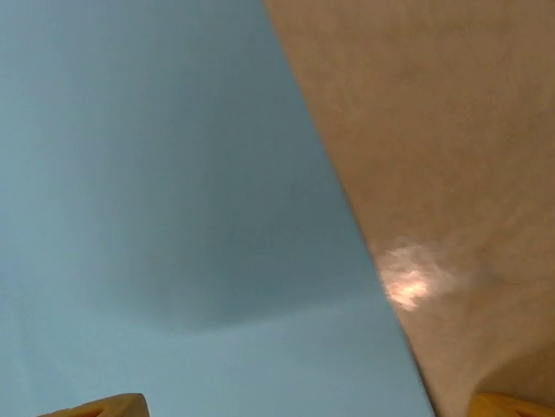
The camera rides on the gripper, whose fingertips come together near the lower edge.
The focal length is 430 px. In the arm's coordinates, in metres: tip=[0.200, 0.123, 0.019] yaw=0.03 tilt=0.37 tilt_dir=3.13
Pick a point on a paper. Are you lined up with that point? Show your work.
Paper: pixel (161, 246)
Where the gripper would land: (326, 380)
Error right in the image ≈ -0.042 m
Error up in the image ≈ 0.028 m
Image right, in the arm's axes = (cos(yaw), sin(yaw)) = (cos(0.03), sin(0.03)) = (1.000, 0.030)
Image up, in the arm's axes = (-sin(yaw), cos(yaw)) = (-0.030, 1.000)
Move = error right × image right + error up × image up = -0.042 × (1.000, 0.030) + 0.028 × (-0.030, 1.000) = (-0.043, 0.027) m
Target = tip + move = (0.200, 0.123) + (-0.043, 0.027) = (0.157, 0.150) m
Distance to move = √((-0.043)² + 0.027²) = 0.051 m
Lined up (within 0.02 m)? 0.051 ≥ 0.02, so no
